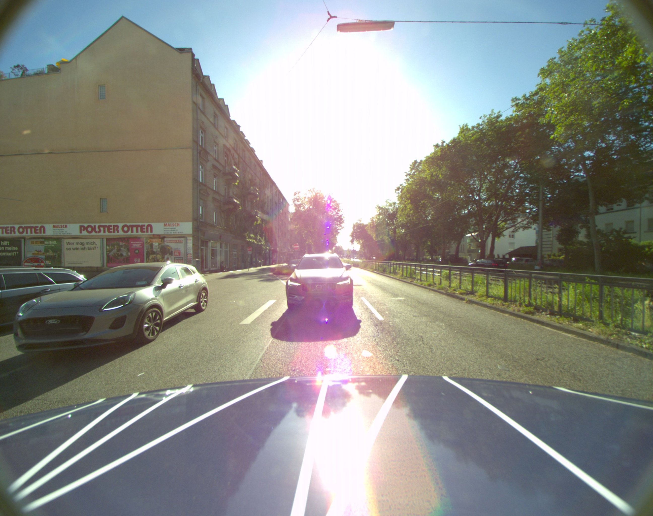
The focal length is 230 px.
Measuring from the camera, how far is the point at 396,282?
45.5ft

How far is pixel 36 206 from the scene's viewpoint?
2115cm

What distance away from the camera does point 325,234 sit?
60826mm

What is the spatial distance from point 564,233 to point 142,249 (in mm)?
43046

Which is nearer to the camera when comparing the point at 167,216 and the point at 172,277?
the point at 172,277

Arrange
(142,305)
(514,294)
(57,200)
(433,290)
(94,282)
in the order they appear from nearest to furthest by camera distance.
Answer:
1. (142,305)
2. (94,282)
3. (514,294)
4. (433,290)
5. (57,200)

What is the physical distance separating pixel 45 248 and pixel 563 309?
1372 inches

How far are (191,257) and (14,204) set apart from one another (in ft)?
59.7

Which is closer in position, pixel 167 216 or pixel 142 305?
pixel 142 305

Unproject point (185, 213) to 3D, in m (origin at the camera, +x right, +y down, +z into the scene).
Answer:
(-12.26, -4.02, 19.74)

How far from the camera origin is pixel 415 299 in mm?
8446

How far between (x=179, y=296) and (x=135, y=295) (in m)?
1.12

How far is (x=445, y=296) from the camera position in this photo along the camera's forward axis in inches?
327

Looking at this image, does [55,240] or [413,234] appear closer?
[55,240]

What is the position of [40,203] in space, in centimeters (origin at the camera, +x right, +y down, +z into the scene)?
(-2648, -527, 2113)

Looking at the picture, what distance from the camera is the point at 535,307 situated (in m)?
5.86

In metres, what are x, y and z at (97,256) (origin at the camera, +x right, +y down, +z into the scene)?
(-20.58, -0.34, 20.52)

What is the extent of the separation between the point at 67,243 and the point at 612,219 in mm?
66144

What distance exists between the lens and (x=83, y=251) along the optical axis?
20639 millimetres

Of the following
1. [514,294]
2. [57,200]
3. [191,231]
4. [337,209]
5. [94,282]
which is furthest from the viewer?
[337,209]

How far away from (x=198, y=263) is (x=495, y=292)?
20718mm

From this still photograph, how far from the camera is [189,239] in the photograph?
1975 cm

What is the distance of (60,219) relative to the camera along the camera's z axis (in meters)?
21.0
